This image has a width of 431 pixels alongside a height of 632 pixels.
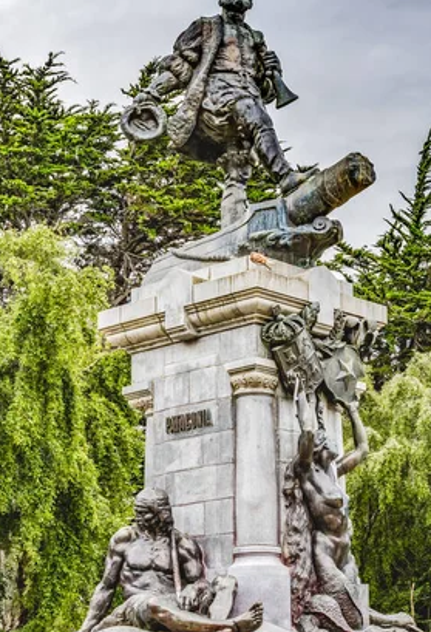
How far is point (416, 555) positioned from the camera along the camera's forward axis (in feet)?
75.6

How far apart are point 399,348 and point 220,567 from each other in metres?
18.0

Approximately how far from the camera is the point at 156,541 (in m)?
10.2

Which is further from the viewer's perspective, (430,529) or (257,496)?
(430,529)

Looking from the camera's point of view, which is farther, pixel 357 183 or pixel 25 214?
pixel 25 214

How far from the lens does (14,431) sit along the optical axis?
18934 millimetres

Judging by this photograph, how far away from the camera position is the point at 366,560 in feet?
73.8

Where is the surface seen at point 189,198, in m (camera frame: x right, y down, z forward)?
(-0.57, -2.55, 28.32)

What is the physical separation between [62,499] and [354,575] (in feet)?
33.6

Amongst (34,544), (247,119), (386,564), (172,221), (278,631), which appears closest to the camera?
(278,631)

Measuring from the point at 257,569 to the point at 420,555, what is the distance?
13899 millimetres

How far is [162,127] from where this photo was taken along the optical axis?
1204 centimetres

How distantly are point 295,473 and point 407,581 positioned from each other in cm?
1396

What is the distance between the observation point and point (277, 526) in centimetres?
1001

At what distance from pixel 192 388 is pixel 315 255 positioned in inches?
64.2

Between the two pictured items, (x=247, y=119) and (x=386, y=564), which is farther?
(x=386, y=564)

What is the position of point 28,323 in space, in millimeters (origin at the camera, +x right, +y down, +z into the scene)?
(-2841, 117, 19776)

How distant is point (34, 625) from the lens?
19.3 m

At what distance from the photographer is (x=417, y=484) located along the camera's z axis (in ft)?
70.3

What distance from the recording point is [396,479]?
70.8ft

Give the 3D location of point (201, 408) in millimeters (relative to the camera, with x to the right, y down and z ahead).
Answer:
(-114, 758, 10627)

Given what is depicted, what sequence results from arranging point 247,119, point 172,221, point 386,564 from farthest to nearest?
point 172,221
point 386,564
point 247,119

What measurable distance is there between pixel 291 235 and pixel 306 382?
4.32 ft
